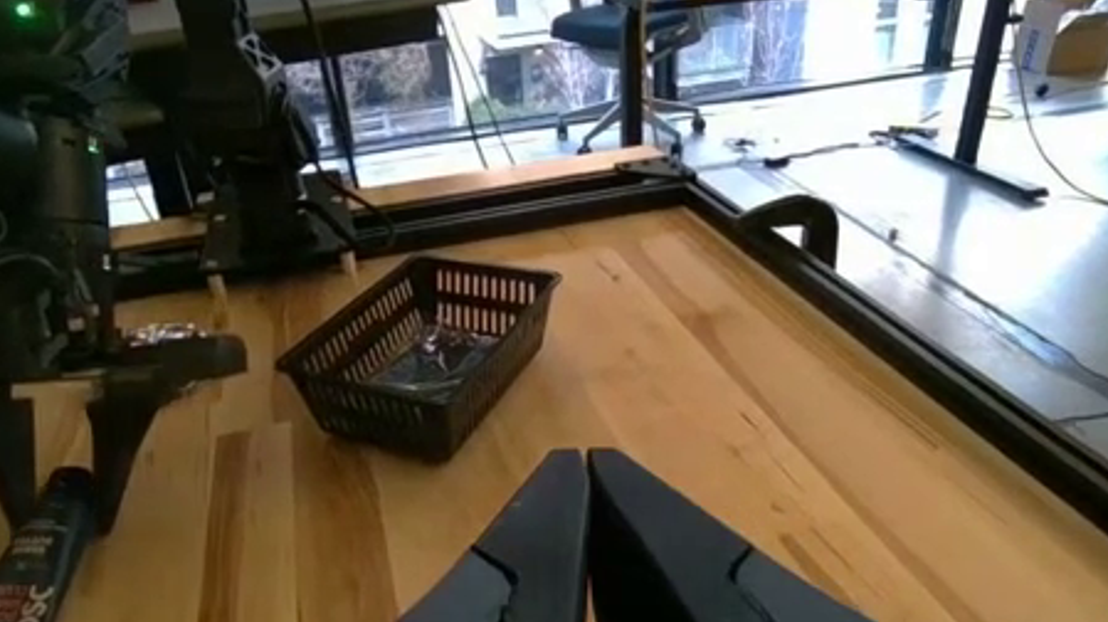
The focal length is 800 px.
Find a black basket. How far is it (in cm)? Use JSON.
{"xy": [489, 299], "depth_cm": 53.8}
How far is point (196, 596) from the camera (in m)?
0.368
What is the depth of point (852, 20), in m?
3.705
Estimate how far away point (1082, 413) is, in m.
1.732
